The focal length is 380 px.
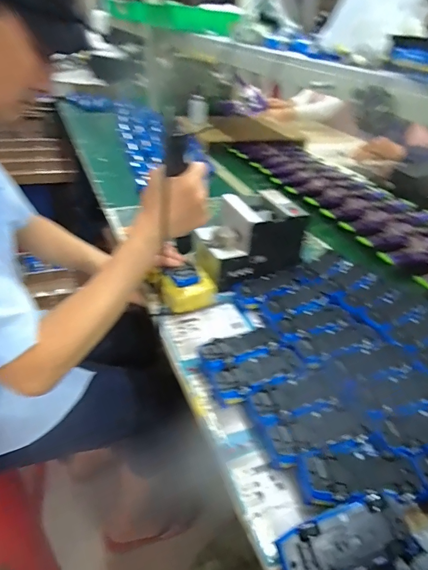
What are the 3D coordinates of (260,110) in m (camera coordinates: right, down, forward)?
(0.240, -0.894, 1.969)

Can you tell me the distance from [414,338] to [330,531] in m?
0.351

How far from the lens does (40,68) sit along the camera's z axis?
1.633 feet

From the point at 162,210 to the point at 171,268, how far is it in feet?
0.596

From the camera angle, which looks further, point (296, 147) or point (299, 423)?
point (296, 147)

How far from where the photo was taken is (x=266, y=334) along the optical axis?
59.6 cm

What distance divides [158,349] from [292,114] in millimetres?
1427

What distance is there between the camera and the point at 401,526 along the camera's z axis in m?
0.379

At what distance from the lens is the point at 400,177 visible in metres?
1.236

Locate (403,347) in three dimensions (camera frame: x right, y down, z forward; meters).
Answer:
(0.291, 0.095, 0.590)

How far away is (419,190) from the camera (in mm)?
1210

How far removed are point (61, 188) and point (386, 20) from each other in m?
2.016

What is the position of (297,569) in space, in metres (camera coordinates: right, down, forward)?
(0.076, 0.261, 0.352)

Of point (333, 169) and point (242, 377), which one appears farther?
point (333, 169)

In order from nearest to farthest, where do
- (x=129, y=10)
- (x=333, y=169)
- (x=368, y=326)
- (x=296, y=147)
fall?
1. (x=368, y=326)
2. (x=333, y=169)
3. (x=296, y=147)
4. (x=129, y=10)

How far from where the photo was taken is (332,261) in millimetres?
779

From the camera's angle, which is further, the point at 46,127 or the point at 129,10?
the point at 46,127

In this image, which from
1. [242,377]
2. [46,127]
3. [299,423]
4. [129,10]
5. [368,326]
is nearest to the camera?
[299,423]

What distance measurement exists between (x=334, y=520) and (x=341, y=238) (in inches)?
29.19

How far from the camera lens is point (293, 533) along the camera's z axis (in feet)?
1.202

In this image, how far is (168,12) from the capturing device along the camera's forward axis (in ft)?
5.238

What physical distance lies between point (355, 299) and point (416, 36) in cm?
48.5

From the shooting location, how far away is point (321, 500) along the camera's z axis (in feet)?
1.320
